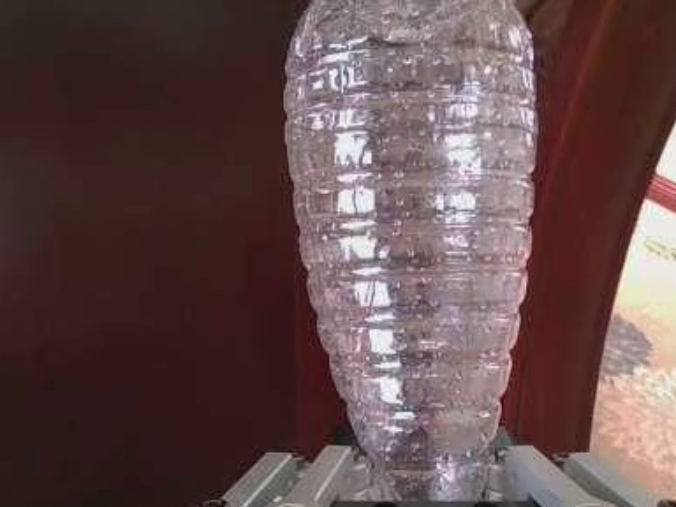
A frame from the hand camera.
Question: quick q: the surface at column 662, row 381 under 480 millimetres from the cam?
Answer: no

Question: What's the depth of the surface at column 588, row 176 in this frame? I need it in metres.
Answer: ~0.375 metres

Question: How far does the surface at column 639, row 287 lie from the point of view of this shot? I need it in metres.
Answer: ~1.533 metres

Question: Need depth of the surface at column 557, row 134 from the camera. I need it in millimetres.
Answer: ~366 millimetres

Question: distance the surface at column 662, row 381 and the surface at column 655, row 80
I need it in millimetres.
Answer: ~978 millimetres

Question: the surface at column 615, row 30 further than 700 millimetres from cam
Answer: no

